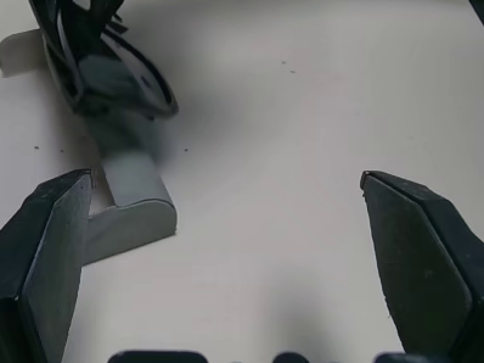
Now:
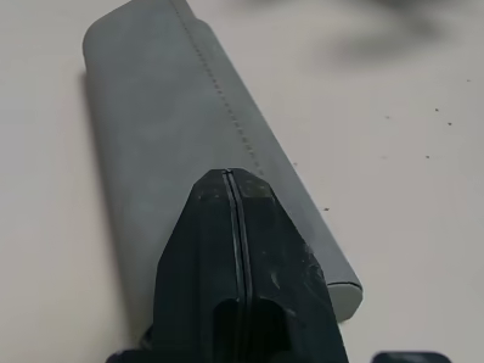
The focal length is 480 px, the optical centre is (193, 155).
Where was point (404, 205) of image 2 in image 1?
[249, 138]
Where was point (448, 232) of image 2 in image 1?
[280, 152]
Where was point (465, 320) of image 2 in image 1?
[285, 210]
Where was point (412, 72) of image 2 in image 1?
[268, 35]
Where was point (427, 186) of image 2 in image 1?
[269, 122]
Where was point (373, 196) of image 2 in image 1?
[226, 135]
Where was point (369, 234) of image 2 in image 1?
[219, 163]
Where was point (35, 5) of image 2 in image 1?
out of view
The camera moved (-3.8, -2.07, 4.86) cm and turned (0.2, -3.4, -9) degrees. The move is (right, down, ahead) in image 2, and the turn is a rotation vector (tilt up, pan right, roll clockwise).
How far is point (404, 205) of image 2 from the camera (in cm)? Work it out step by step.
In image 1: (249, 138)
Lens distortion: small
With the camera's turn undone = (249, 138) rotated by (-0.2, 3.4, 9) degrees = (280, 151)
Shift in x = 280 − 404 = -124 px
Pixels from centre = 280 − 193 = 87 px
Depth = (focal length × move right − pixels from centre × move ahead) ÷ shift = (480 × (-3.8) − 87 × 4.86) ÷ (-124) = (-1824 − 422.82) ÷ (-124) = -2246.82 ÷ (-124) = 18.1 cm
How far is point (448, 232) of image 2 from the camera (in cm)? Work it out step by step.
In image 1: (280, 152)
Lens distortion: small
With the camera's turn undone = (280, 152) rotated by (-0.2, 3.4, 9) degrees = (309, 170)
Shift in x = 309 − 448 = -139 px
Pixels from centre = 309 − 193 = 116 px
Depth = (focal length × move right − pixels from centre × move ahead) ÷ shift = (480 × (-3.8) − 116 × 4.86) ÷ (-139) = (-1824 − 563.76) ÷ (-139) = -2387.76 ÷ (-139) = 17.2 cm
